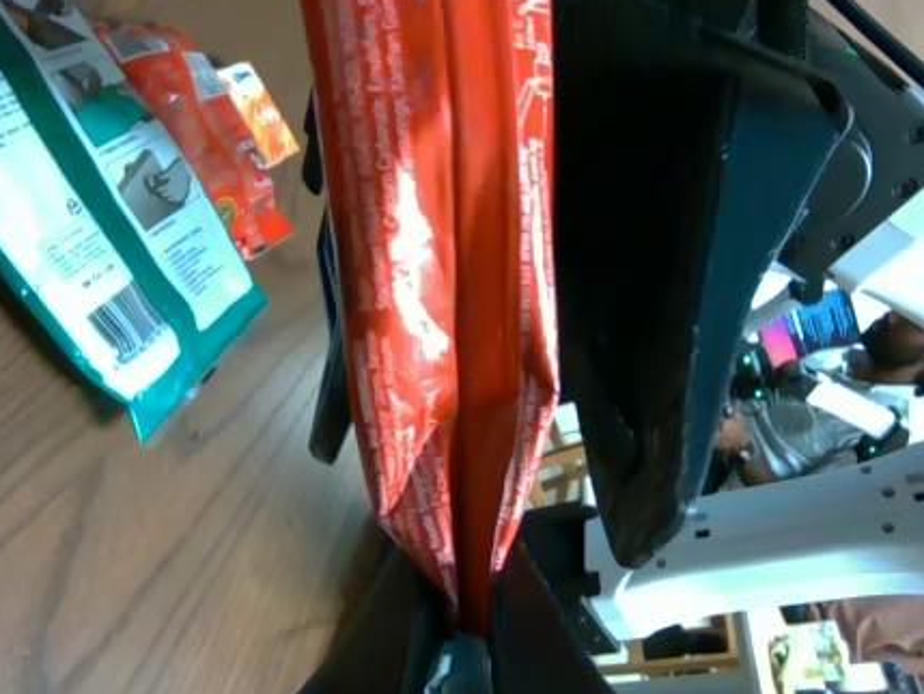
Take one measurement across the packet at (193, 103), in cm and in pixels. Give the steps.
Actual size ≈ 16.0 cm
Edges: (143, 27), (283, 239)
Apparent size = sqrt((283 - 143)^2 + (239 - 27)^2) = 254 px
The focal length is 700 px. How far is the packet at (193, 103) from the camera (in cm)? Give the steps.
Distance from the camera = focal length * actual size / apparent size = 700 * 16.0 / 254 = 44.1 cm
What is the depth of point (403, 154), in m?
0.07
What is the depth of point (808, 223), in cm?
20.1
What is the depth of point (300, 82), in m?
0.63
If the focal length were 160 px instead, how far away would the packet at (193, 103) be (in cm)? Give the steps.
Distance from the camera = focal length * actual size / apparent size = 160 * 16.0 / 254 = 10.1 cm
